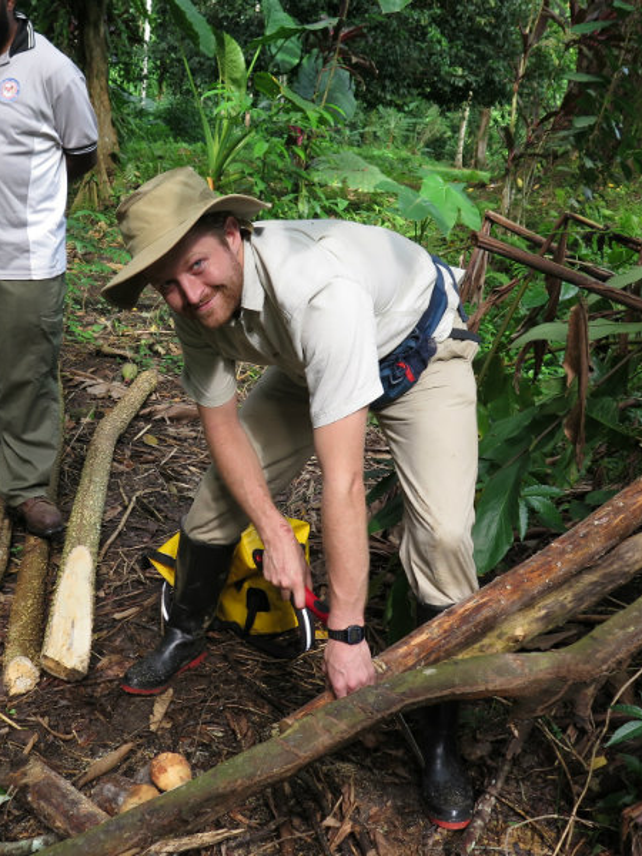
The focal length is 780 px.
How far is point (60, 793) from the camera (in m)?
2.158
